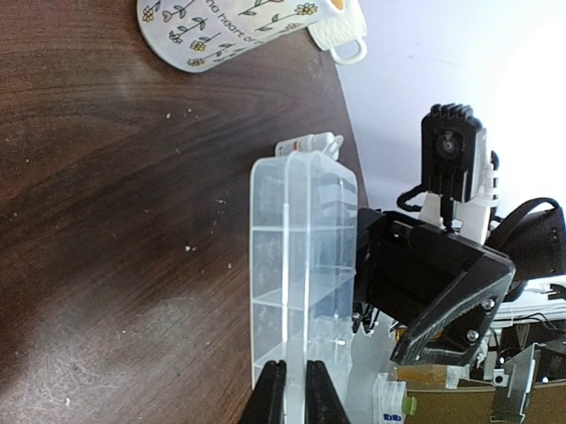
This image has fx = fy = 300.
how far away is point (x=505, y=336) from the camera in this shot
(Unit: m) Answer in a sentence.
It's roughly 0.611 metres from the lens.
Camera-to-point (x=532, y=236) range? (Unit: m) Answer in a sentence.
I'd estimate 0.177 metres.
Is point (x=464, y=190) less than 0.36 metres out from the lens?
yep
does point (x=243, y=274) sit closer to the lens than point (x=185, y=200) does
nope
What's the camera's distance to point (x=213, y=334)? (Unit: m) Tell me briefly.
Close to 0.200 metres.
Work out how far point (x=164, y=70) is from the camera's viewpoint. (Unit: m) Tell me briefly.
Around 0.177 metres.
